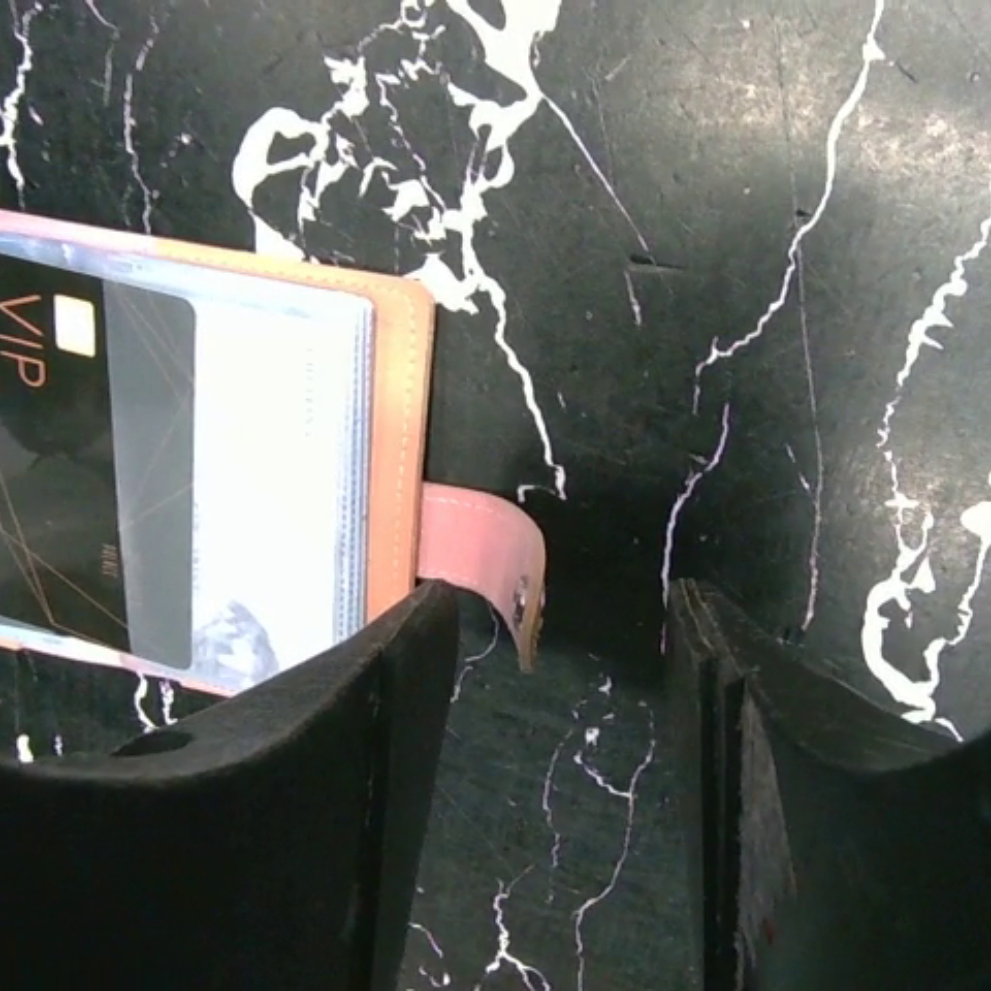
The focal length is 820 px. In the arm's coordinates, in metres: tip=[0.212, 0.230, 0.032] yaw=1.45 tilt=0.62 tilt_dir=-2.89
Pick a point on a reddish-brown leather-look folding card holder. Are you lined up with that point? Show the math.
Reddish-brown leather-look folding card holder: pixel (186, 496)
Going straight down, the gripper lands at: (585, 558)
Offset right in the picture ≈ -0.084 m
Offset up in the picture ≈ 0.010 m
Picture right, in the arm's axes = (cos(yaw), sin(yaw)) = (cos(1.45), sin(1.45)) = (0.121, 0.993)
Picture up, in the arm's axes = (-sin(yaw), cos(yaw)) = (-0.993, 0.121)
Move = offset right × picture right + offset up × picture up = -0.084 × (0.121, 0.993) + 0.010 × (-0.993, 0.121) = (-0.020, -0.082) m
New position = tip + move = (0.212, 0.230) + (-0.020, -0.082) = (0.192, 0.148) m
Length of the move = √((-0.020)² + (-0.082)²) = 0.084 m
Lined up (within 0.02 m)? 0.084 ≥ 0.02, so no
